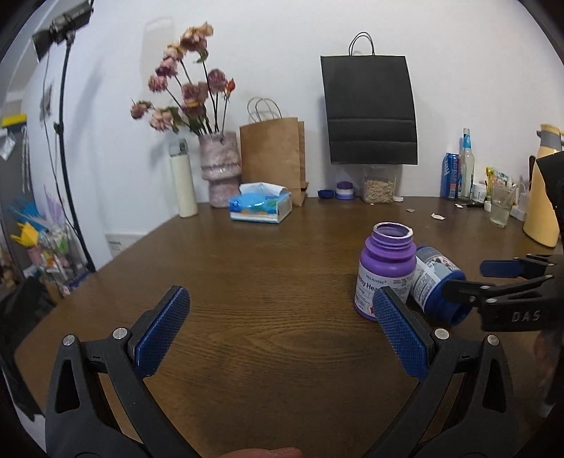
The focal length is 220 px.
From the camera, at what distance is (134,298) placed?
0.27 m

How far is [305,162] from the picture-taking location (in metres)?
0.69

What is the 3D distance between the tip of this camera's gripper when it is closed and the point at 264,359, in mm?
109

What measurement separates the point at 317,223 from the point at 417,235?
230 mm

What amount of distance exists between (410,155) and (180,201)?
0.67 meters

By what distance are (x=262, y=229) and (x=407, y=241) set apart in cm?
34.5

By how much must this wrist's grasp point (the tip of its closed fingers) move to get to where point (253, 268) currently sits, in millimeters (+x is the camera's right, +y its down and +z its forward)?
(-42, 36, 209)

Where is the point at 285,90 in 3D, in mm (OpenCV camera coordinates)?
(18, -432, 609)

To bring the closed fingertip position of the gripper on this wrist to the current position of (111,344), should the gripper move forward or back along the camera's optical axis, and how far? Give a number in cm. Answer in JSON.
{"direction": "back", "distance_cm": 7.8}

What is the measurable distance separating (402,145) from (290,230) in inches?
15.01

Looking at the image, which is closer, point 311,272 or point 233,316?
point 233,316

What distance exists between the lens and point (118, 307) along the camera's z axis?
24.3cm

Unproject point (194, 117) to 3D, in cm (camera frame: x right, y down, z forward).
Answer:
(-26.2, -32.4, 56.8)

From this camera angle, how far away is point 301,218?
1.751 feet

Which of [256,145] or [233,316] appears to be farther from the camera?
[256,145]

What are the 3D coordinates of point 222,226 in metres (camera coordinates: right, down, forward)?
(-0.140, 0.005, 0.522)

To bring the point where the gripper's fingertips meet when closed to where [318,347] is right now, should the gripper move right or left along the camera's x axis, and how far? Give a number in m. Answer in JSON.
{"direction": "right", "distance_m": 0.038}

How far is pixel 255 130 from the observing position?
0.63 meters

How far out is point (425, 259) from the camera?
0.683ft

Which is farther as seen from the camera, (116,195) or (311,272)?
(116,195)

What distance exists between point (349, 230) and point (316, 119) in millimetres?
397

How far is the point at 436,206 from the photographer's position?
0.54 meters

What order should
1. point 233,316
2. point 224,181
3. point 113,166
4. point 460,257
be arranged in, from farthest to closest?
point 113,166 > point 224,181 > point 460,257 > point 233,316

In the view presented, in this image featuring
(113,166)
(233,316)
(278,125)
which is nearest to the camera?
(233,316)

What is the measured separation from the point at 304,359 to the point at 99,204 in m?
1.29

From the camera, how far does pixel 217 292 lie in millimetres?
286

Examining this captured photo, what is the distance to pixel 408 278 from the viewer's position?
0.606 ft
